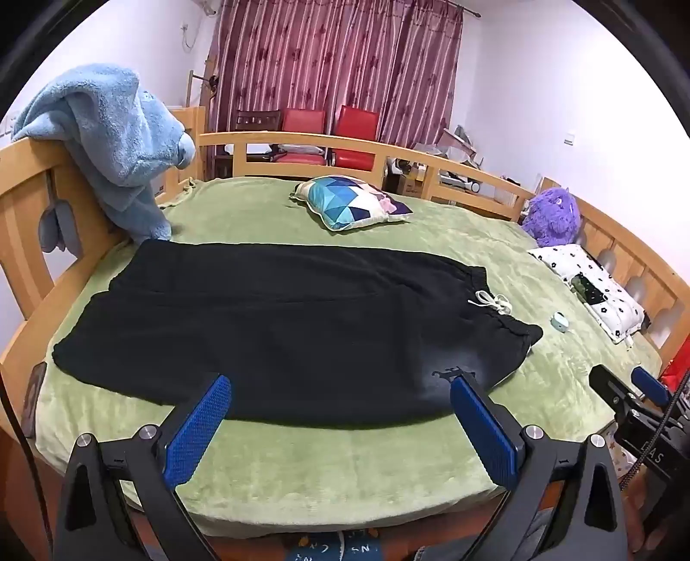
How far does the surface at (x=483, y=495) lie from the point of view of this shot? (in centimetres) 26
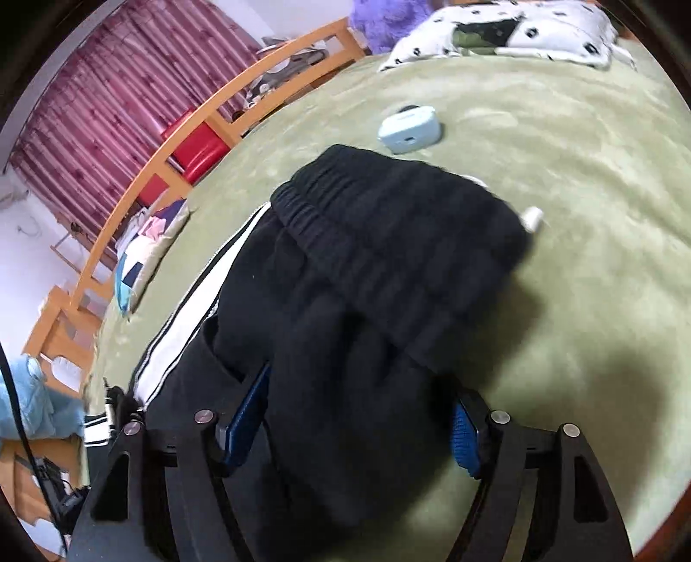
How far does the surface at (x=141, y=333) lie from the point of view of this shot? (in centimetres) 39
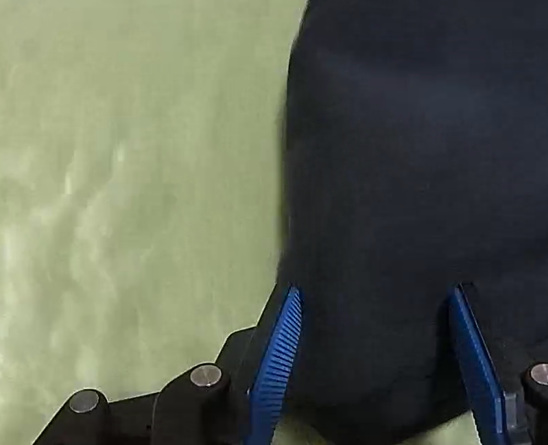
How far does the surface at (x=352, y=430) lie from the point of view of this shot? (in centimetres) 12
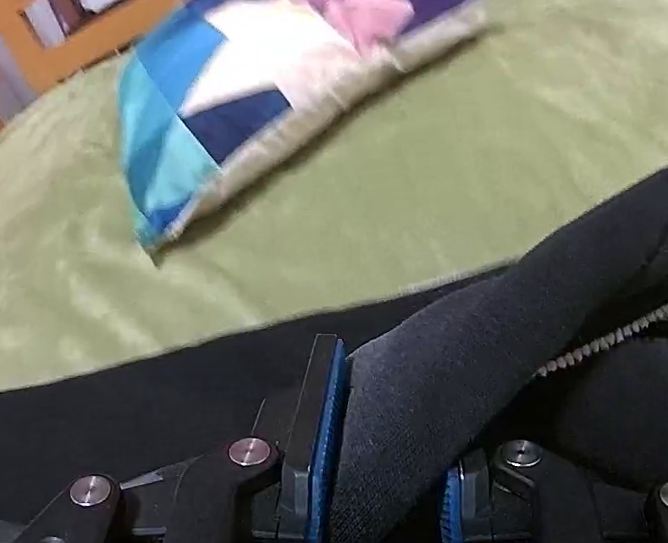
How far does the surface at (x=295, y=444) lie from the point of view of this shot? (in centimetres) 9
